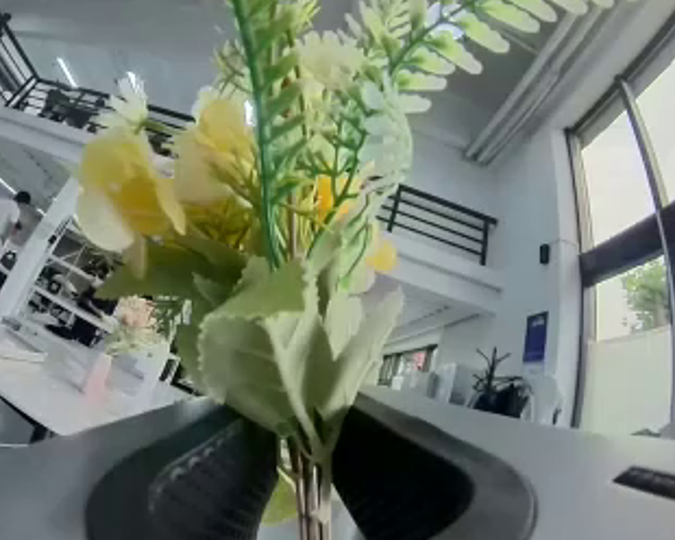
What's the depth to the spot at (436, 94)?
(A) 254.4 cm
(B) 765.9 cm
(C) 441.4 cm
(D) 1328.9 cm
(C)
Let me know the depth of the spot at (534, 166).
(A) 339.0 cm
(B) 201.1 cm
(A)
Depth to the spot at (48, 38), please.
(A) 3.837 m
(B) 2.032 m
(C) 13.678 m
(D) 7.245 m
(A)
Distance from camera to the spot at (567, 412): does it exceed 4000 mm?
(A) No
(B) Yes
(A)
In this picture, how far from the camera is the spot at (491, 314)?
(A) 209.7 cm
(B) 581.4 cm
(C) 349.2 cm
(C)
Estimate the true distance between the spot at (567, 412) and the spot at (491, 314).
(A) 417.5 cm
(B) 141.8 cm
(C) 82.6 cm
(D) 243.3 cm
(B)
